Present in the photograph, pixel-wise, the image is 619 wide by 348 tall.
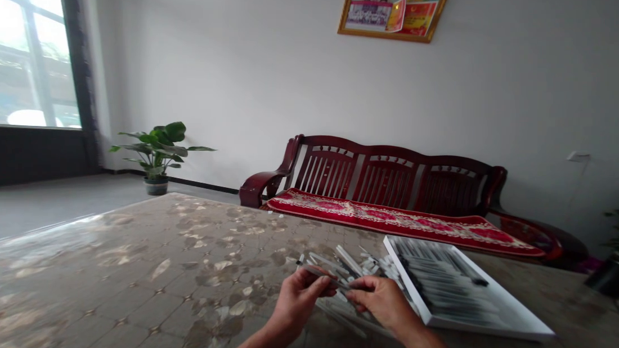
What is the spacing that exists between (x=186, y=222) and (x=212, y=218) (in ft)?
0.224

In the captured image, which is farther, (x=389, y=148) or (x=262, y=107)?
(x=262, y=107)

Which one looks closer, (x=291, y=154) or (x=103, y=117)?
(x=291, y=154)

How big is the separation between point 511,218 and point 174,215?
195.1 cm

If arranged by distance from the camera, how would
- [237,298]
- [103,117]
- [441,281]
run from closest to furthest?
[237,298]
[441,281]
[103,117]

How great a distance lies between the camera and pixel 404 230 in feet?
3.081

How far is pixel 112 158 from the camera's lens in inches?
86.30

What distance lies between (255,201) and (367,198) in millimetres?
885

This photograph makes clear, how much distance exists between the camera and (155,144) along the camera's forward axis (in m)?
1.522

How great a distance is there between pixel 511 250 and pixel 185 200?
65.30 inches

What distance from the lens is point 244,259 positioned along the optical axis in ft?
1.517

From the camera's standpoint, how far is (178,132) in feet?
5.246

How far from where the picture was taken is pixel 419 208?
4.539 feet

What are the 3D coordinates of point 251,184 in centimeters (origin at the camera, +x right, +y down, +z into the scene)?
(-31.9, 8.0, 102.4)

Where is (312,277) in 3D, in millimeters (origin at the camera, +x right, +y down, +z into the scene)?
(8, 256, 332)

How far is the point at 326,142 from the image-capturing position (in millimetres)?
1454

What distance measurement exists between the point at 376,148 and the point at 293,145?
682 mm

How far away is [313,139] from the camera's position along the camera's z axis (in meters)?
1.454

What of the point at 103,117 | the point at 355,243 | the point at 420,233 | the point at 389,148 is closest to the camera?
the point at 355,243

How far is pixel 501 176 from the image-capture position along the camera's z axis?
4.154 ft

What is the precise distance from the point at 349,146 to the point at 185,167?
158.2 centimetres

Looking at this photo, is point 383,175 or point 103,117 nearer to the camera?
point 383,175

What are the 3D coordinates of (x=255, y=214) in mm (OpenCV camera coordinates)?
(-205, 206, 710)
